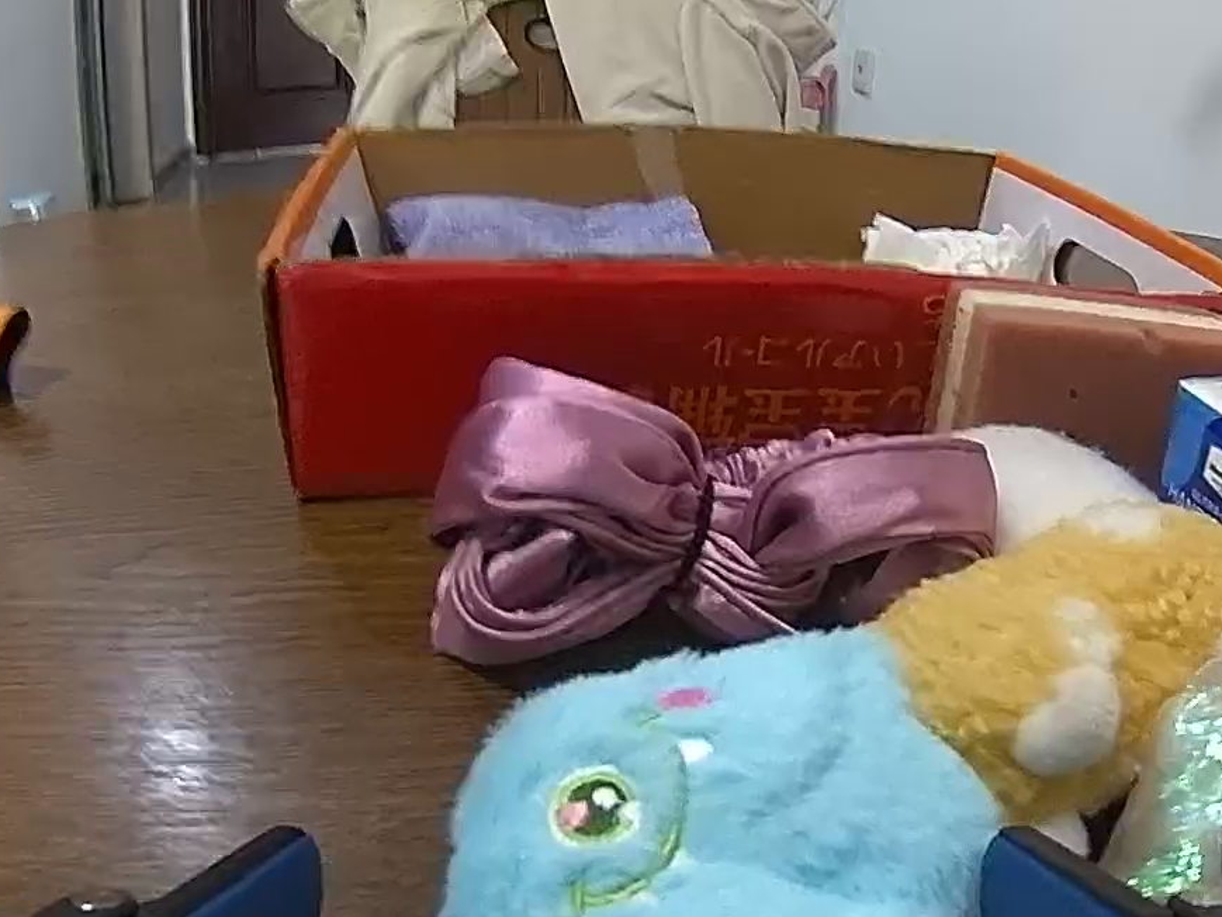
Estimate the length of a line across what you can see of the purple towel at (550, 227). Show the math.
Actual size: about 13.9 cm
Edge pixels: (388, 227), (702, 227)
Size in the image = 702 - 388 = 314 px
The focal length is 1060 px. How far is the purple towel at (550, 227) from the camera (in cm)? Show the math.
Distance = focal length * actual size / size in the image = 1060 * 13.9 / 314 = 46.9 cm
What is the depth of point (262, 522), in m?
0.283
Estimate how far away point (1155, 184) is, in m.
1.033
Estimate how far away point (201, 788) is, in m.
0.197
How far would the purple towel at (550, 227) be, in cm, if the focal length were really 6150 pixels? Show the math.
Distance = focal length * actual size / size in the image = 6150 * 13.9 / 314 = 272.2 cm
